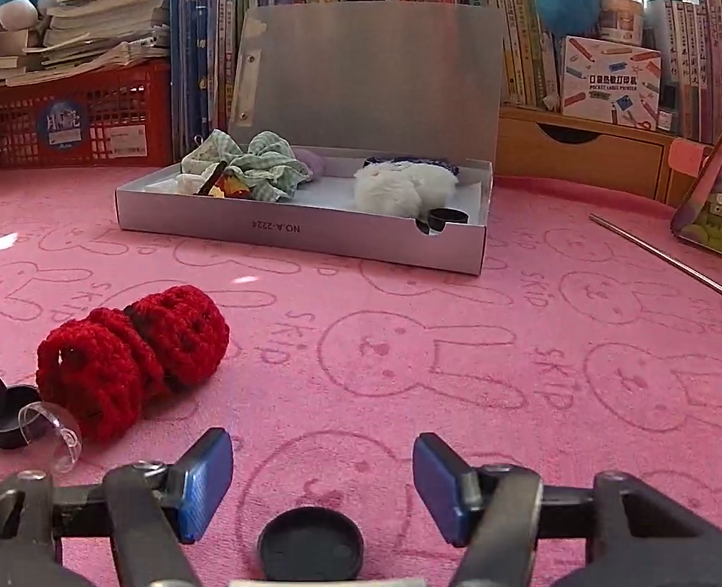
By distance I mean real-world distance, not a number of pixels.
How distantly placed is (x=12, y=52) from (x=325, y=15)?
0.477m

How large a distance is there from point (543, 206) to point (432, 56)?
20.7cm

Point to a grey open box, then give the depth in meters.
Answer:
[306, 231], 0.376 meters

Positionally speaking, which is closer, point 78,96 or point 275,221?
point 275,221

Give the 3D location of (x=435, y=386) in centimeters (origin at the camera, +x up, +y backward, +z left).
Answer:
(-4.3, -24.5, -3.5)

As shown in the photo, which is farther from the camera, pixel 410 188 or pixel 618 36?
pixel 618 36

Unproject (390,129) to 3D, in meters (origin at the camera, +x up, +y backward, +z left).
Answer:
(0.184, -0.577, -0.034)

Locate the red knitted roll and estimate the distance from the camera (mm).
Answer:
(135,359), 195 mm

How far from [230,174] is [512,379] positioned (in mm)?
321

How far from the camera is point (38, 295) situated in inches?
12.18

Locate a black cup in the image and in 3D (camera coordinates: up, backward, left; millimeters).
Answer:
[10, 423], at (-54, -183, 146)

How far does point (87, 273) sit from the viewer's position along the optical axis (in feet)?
1.120

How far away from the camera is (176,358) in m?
0.210

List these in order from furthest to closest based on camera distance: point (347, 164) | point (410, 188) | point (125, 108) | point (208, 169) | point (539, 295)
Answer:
point (125, 108) > point (347, 164) > point (208, 169) > point (410, 188) > point (539, 295)

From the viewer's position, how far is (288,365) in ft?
0.831

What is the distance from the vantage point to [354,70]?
1.896 ft

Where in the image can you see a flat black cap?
(311, 545)

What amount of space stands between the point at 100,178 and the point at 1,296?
1.109ft

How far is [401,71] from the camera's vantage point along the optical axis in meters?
0.565

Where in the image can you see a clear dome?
[56, 427]

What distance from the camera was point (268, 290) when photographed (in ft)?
1.064

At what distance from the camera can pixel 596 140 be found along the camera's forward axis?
21.83 inches
